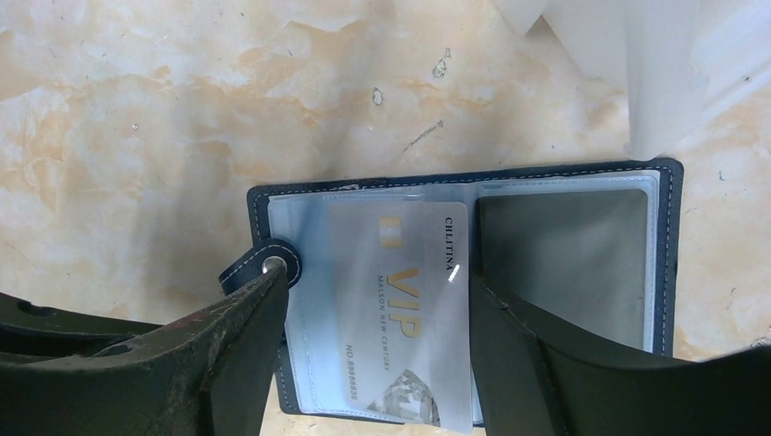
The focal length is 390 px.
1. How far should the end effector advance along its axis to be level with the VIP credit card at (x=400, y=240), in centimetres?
Around 0.9 cm
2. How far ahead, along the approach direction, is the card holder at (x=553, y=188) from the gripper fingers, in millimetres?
Around 17 mm
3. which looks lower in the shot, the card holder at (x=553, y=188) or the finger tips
The finger tips
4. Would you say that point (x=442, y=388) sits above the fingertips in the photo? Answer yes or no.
No
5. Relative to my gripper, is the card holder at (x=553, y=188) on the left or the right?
Right
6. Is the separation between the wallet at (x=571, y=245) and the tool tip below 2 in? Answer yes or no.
No
